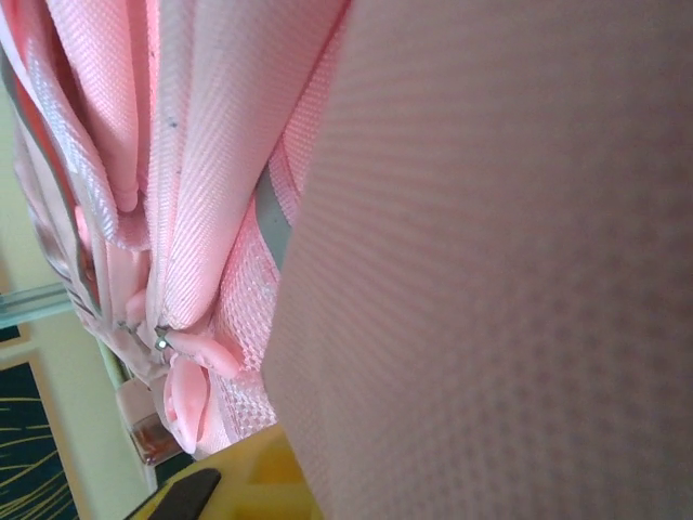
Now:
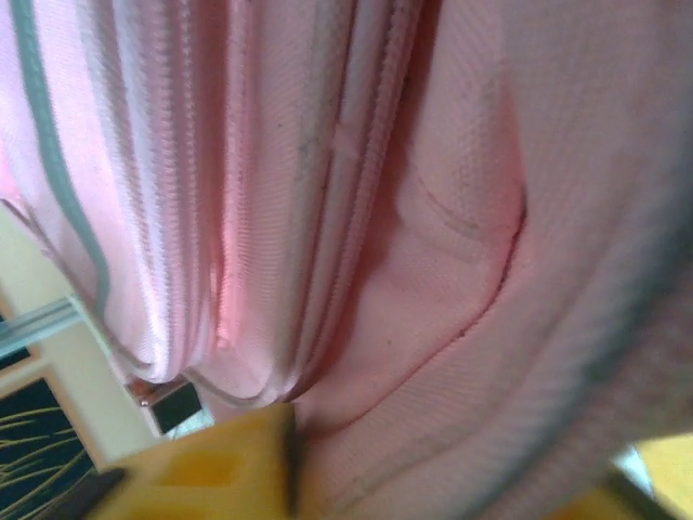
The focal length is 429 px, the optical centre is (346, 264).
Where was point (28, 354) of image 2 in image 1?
[18, 334]
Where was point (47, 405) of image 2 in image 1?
[27, 395]
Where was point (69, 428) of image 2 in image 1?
[45, 424]
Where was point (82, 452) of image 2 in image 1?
[52, 457]
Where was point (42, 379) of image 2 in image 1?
[27, 364]
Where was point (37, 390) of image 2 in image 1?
[19, 375]
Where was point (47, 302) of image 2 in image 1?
[48, 283]
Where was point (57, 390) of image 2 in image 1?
[41, 381]
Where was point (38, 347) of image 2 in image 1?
[28, 327]
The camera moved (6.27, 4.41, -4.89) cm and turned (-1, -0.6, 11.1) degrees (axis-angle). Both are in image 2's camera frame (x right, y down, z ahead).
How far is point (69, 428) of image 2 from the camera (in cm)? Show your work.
Match in image 1: (45, 424)
Lens distortion: small
Corrected for the turn = (45, 424) rotated by (1, 0.6, -11.1) degrees = (89, 468)
Disparity in y = 468 - 428 = 40 px
Pixels from centre = 468 - 264 = 204 px
Depth = (focal length · move down - pixels from centre · move ahead) / disparity = (429 · 4.41 - 204 · (-4.89)) / 40 = (1891.89 - (-997.56)) / 40 = 2889.45 / 40 = 72.2 cm
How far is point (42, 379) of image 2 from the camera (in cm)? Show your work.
Match in image 1: (27, 364)
Lens distortion: small
Corrected for the turn = (27, 364) rotated by (1, 0.6, -11.1) degrees = (60, 414)
Disparity in y = 414 - 379 = 35 px
Pixels from centre = 414 - 264 = 150 px
Depth = (focal length · move down - pixels from centre · move ahead) / disparity = (429 · 4.41 - 150 · (-4.89)) / 35 = (1891.89 - (-733.5)) / 35 = 2625.39 / 35 = 75.0 cm
